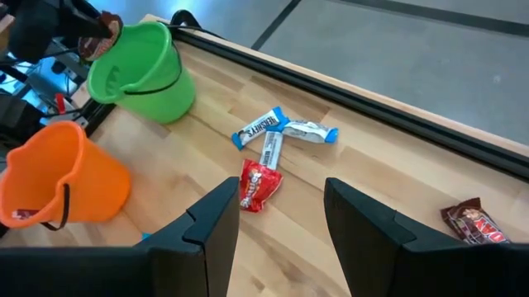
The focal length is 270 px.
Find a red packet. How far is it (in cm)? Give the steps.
Pixel: (261, 178)
Edge pixels: (246, 210), (265, 166)
Size in the image = √((265 - 246)² + (210 - 166)²) = 48 px
Physical size ≈ 6.9 cm
Depth = focal length × physical size / size in the image = 270 × 6.9 / 48 = 38.8 cm
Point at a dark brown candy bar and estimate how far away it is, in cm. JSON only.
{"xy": [465, 217], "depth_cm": 28.2}
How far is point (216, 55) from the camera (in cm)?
57.4
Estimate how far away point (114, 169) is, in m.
0.45
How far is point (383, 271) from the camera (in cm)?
6.5
